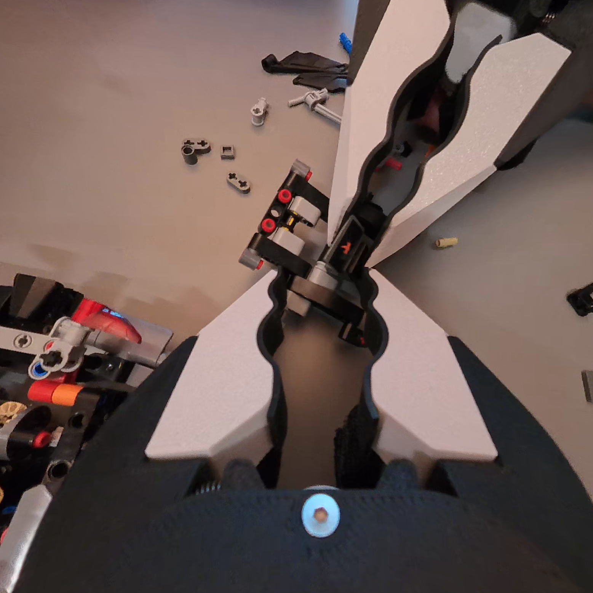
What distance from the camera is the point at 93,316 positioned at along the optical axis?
105 mm

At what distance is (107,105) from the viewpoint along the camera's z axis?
19.6cm

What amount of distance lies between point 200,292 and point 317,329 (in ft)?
0.207

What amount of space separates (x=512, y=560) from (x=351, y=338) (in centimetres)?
10.3

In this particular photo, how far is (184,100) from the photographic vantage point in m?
0.201

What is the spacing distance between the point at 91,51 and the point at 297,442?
263 mm

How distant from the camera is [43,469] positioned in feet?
0.407

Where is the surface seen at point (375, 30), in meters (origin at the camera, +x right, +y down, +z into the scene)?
(0.031, -0.101, 0.116)

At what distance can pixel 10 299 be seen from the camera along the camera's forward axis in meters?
0.133

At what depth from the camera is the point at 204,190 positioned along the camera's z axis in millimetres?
182

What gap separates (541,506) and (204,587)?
5.6 cm

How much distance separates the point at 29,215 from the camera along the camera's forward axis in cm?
17.1

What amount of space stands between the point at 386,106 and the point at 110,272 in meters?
0.150

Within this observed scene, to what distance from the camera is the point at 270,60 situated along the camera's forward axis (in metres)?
0.207

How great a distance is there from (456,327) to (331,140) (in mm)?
140

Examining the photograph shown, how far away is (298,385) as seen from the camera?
0.495 feet

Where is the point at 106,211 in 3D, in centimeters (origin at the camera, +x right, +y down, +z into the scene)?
(-9.9, -4.5, 17.5)

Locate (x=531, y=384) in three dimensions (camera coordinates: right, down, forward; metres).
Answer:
(0.130, 0.048, 0.156)
